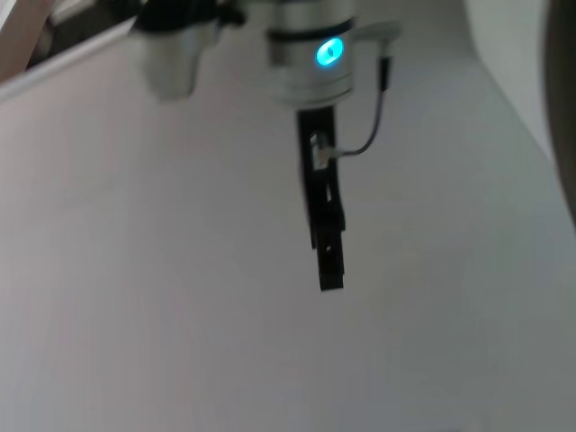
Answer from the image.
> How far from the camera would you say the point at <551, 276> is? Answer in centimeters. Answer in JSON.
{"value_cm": 44}
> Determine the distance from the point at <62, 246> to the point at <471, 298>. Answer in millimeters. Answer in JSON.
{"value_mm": 408}
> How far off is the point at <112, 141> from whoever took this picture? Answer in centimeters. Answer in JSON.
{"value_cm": 62}
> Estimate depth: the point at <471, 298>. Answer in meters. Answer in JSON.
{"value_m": 0.45}
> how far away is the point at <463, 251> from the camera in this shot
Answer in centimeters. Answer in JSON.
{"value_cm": 46}
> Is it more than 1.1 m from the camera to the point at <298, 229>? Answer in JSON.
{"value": false}
